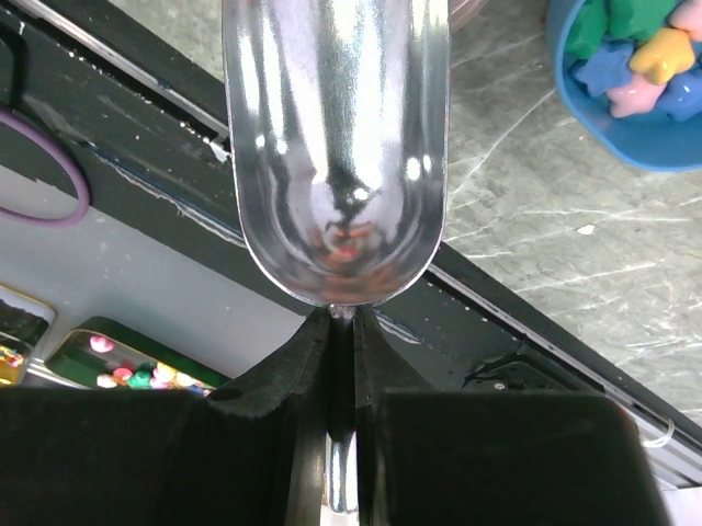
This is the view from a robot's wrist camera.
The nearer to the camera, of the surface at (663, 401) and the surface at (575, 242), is the surface at (575, 242).
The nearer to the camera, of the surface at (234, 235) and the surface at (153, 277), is the surface at (234, 235).
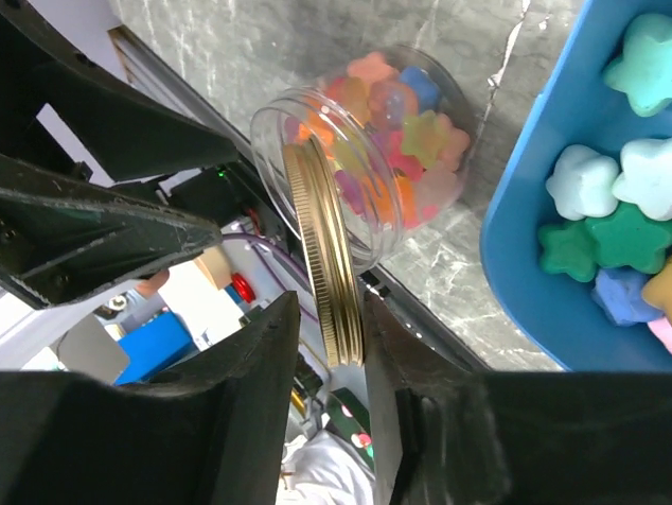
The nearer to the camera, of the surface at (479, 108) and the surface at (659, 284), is the surface at (659, 284).
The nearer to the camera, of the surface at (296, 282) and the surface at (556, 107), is the surface at (556, 107).
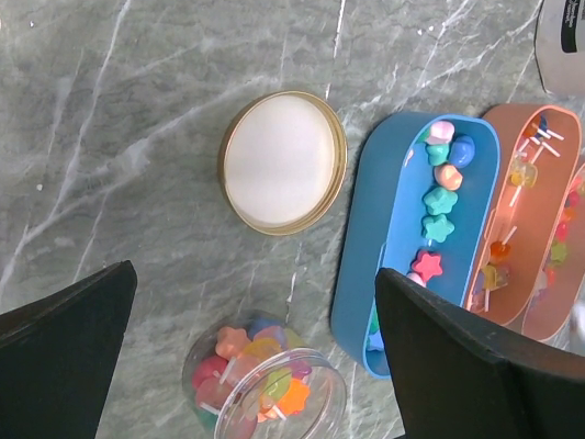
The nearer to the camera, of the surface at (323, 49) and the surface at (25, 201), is the surface at (25, 201).
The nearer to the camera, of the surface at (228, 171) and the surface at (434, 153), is the surface at (228, 171).
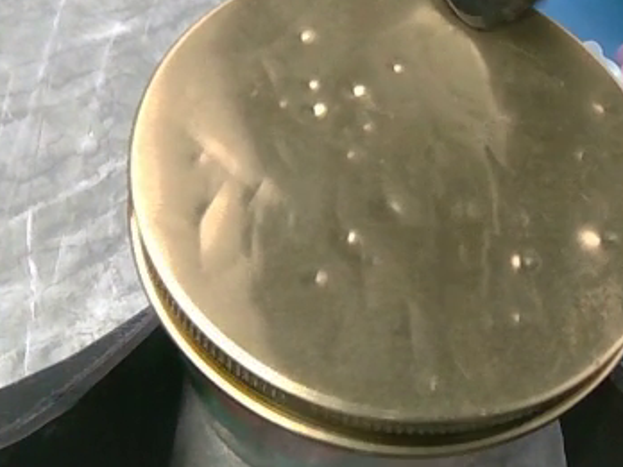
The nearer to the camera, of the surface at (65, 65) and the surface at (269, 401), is the surface at (269, 401).
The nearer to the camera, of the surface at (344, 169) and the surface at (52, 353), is the surface at (344, 169).
